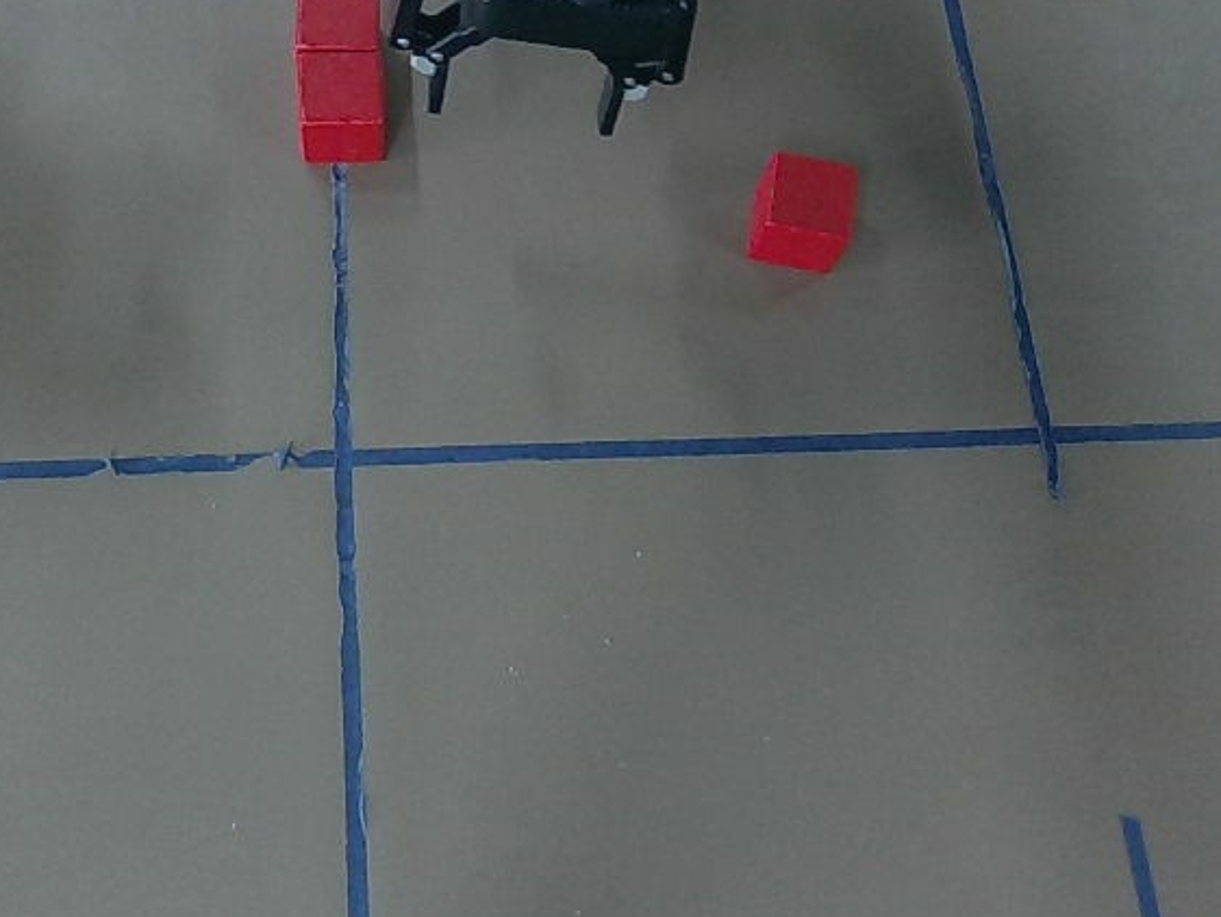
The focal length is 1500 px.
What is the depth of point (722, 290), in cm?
88.7
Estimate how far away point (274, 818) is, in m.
0.758
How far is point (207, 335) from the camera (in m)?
0.860
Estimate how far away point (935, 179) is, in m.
0.922
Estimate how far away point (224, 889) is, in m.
0.746
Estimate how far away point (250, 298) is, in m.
0.877
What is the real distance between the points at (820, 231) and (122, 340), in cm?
40.3
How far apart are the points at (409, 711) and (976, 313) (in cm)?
40.6
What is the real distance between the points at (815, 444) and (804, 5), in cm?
29.7
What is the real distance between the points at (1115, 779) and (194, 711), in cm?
48.0
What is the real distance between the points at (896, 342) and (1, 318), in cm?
52.0
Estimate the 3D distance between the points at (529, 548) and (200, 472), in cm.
18.5
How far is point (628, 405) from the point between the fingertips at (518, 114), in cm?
18.1
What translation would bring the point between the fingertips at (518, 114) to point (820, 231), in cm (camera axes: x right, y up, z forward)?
17.4, -6.1, 5.0
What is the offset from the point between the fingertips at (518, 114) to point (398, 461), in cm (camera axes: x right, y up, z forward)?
-6.5, -19.0, 3.2
